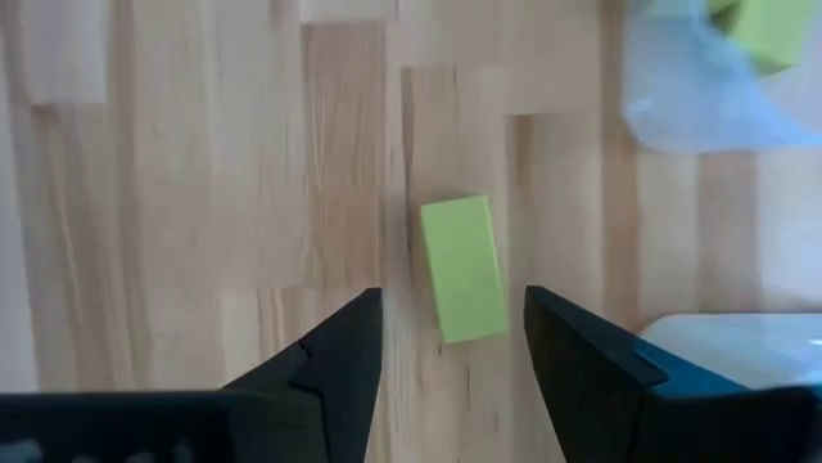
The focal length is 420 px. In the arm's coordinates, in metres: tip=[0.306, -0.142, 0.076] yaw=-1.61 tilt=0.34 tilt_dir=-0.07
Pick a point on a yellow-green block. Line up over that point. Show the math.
Yellow-green block: pixel (464, 268)
Where the gripper would land: (442, 271)
Offset right in the picture ≈ 0.010 m
Offset up in the picture ≈ 0.000 m
Picture right, in the arm's axes = (cos(yaw), sin(yaw)) = (cos(-1.61), sin(-1.61)) = (-0.039, -0.999)
Picture up, in the arm's axes = (-sin(yaw), cos(yaw)) = (0.999, -0.039)
Move = offset right · picture right + offset up · picture up = 0.010 · (-0.039, -0.999) + 0.000 · (0.999, -0.039) = (0.000, -0.010) m
Goal = tip + move = (0.306, -0.142) + (0.000, -0.010) = (0.306, -0.152) m
Distance to move = √(0.000² + (-0.010)²) = 0.010 m
Already lined up (within 0.02 m)? 0.010 < 0.02, so yes
